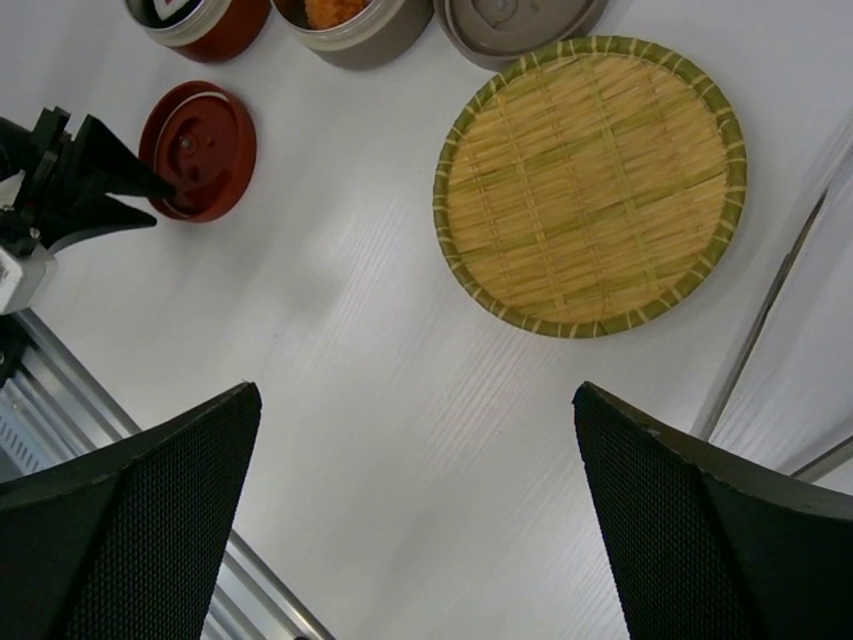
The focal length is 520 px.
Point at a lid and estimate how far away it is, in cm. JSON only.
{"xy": [196, 143], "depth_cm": 44.5}
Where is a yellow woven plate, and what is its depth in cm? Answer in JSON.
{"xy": [591, 190], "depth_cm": 31.6}
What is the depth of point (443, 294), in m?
0.360
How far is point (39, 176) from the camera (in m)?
0.321
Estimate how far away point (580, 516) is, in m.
0.321
